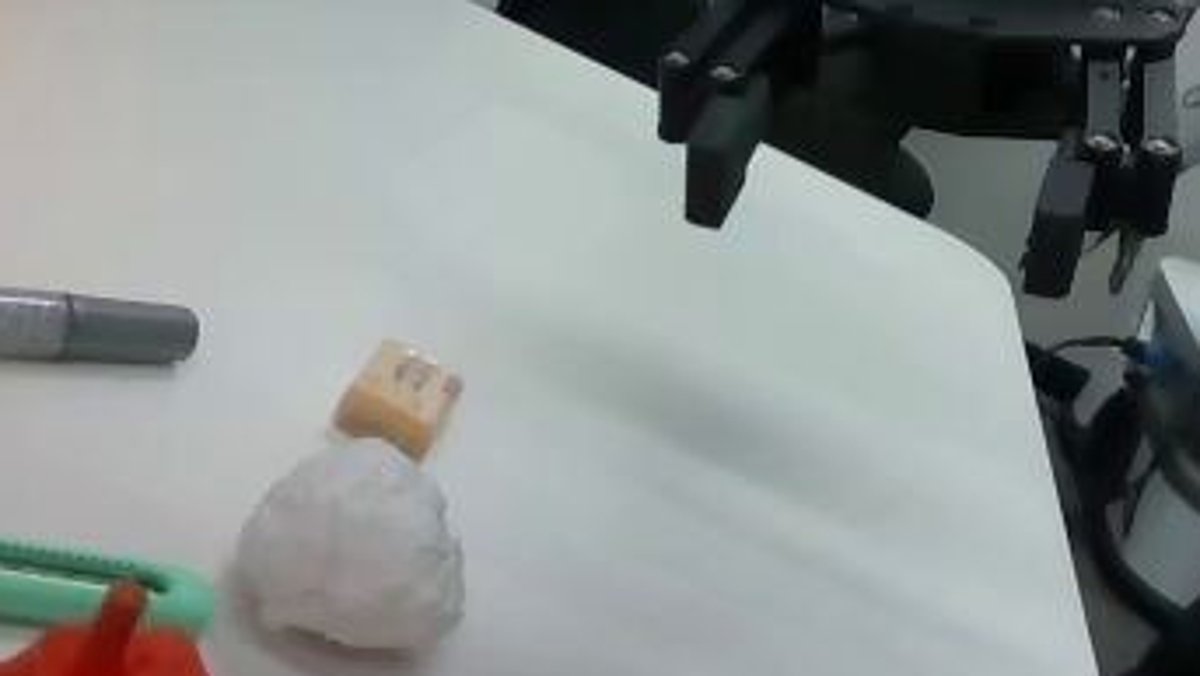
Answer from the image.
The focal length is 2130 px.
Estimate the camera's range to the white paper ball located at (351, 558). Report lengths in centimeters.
39.9 cm

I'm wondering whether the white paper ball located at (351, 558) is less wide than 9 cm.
yes

